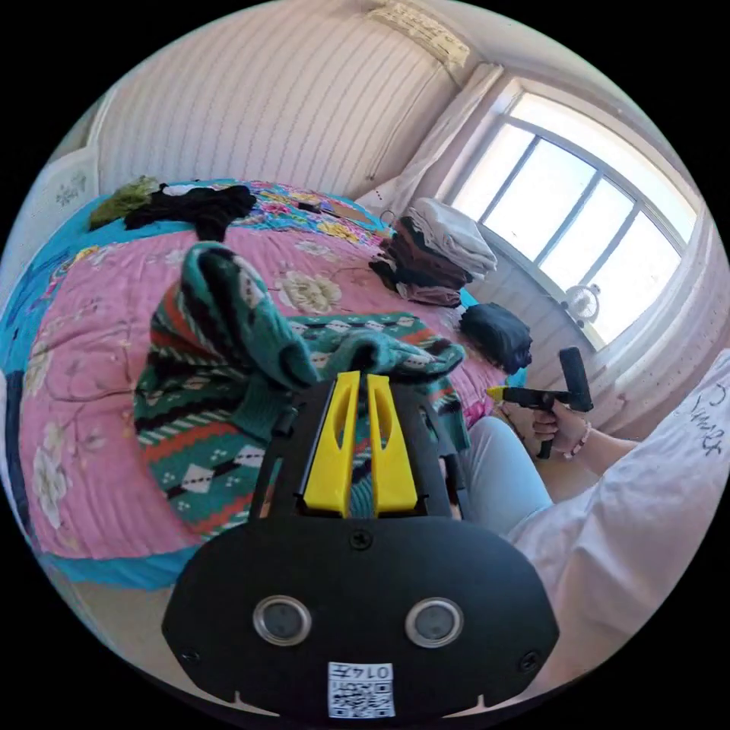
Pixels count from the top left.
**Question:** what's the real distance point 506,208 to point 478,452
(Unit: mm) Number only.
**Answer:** 1827

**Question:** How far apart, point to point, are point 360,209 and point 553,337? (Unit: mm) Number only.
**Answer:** 1595

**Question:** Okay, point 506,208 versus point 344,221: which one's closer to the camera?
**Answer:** point 344,221

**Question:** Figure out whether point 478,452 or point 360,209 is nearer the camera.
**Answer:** point 478,452

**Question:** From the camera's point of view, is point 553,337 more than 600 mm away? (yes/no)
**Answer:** yes

